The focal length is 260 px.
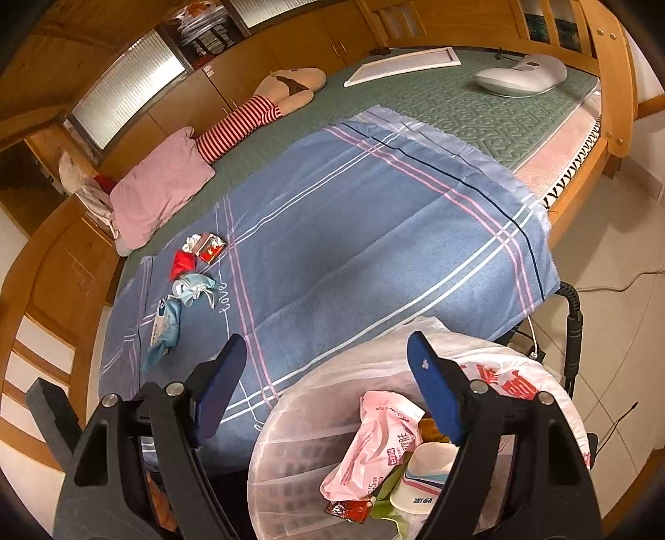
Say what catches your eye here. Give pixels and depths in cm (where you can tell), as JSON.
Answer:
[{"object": "wooden bed", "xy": [615, 137]}, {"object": "pink pillow", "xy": [161, 191], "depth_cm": 82.2}, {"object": "flat white board", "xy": [403, 65], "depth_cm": 80.4}, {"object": "white-lined bin", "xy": [290, 436], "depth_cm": 20.8}, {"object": "blue plaid blanket", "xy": [353, 249], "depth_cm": 33.3}]

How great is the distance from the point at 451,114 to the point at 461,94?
140mm

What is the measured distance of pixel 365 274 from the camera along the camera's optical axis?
0.988ft

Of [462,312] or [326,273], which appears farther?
[326,273]

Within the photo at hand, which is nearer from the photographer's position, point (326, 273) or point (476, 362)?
point (476, 362)

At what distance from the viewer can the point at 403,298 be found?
267mm

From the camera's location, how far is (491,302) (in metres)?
0.26

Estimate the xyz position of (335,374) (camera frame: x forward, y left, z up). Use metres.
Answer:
(0.199, -0.005, -0.086)

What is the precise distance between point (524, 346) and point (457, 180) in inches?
14.32

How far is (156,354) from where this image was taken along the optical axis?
36.1 centimetres

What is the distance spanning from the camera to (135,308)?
56.7 centimetres

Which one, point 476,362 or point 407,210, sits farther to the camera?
point 407,210

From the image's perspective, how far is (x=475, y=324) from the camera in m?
0.26

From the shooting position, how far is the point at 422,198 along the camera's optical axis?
330 millimetres

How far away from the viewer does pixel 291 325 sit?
1.004 ft

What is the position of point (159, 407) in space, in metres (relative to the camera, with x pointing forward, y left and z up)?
(0.060, 0.055, -0.045)

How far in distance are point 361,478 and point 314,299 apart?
0.696 ft

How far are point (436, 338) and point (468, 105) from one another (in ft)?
1.82
